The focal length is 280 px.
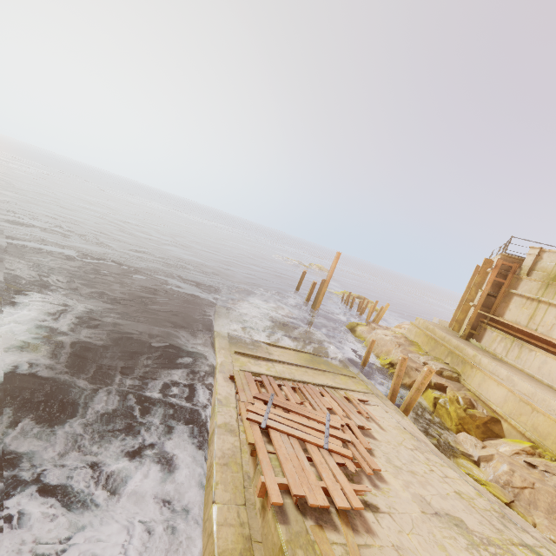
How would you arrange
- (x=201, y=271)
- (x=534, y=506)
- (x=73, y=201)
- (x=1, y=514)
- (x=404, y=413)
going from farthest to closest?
(x=73, y=201) → (x=201, y=271) → (x=404, y=413) → (x=534, y=506) → (x=1, y=514)

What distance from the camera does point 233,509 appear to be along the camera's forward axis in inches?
188

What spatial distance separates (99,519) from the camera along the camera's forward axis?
5074 millimetres

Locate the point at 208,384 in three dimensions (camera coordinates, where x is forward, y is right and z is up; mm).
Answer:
(9500, -2390, -3637)

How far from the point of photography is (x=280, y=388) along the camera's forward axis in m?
9.37

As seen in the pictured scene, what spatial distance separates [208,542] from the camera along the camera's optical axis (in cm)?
446

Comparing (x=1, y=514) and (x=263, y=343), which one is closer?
(x=1, y=514)

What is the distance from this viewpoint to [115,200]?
6662cm

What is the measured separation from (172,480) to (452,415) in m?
10.7

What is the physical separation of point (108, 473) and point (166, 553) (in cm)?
209

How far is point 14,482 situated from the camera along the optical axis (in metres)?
5.09

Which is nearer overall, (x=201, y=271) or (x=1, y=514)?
(x=1, y=514)

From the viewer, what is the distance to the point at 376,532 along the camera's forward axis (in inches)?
183

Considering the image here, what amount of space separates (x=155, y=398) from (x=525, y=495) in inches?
421

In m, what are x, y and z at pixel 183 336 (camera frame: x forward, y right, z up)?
(12.92, -4.38, -2.73)

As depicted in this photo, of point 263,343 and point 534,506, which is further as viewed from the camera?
point 263,343

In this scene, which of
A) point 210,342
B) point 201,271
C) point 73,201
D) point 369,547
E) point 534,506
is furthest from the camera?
point 73,201

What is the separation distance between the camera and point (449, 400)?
1155cm

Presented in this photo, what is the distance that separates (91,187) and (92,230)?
66010 mm

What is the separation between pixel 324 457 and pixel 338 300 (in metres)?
28.2

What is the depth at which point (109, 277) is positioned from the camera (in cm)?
1720

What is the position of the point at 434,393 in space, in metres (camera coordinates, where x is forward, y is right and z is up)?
(12.41, 7.00, -5.18)

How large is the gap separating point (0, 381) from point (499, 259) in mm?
20653
